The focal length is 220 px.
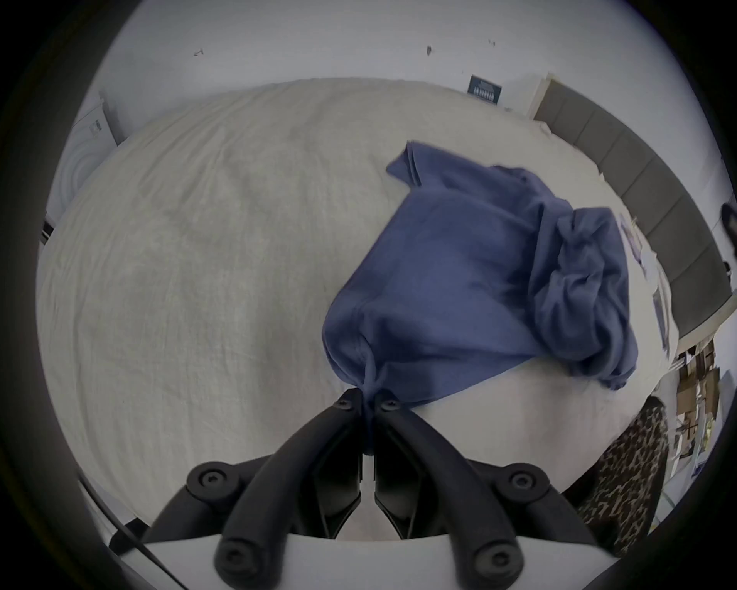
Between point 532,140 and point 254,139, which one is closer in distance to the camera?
point 254,139

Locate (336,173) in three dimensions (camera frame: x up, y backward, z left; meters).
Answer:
(0.123, -0.198, 0.033)

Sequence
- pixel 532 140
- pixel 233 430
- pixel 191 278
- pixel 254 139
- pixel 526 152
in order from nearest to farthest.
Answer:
pixel 233 430
pixel 191 278
pixel 254 139
pixel 526 152
pixel 532 140

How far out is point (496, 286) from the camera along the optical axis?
0.160 m

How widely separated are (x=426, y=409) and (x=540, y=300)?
4.71 inches

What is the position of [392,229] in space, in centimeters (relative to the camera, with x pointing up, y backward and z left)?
(5.1, -16.3, -1.8)

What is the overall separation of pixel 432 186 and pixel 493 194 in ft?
0.210

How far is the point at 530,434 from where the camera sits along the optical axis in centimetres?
11.4

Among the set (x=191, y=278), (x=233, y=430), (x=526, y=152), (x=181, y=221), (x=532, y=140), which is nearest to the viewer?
(x=233, y=430)

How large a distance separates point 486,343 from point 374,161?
0.693 ft

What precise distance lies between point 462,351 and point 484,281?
0.205ft

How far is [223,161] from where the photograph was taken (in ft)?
0.661

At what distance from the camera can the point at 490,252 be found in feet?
0.529

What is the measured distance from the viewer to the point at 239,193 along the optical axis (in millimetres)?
177

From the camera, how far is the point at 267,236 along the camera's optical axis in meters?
0.157

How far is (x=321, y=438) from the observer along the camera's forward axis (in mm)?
63

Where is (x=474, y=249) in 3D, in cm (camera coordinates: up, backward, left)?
(3.6, -16.1, -8.5)

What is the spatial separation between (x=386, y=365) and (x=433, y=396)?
36mm

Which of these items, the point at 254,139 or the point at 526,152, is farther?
the point at 526,152

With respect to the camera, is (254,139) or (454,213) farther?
(254,139)

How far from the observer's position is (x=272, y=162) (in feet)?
0.659

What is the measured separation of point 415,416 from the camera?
78 millimetres

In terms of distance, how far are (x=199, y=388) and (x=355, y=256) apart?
142mm
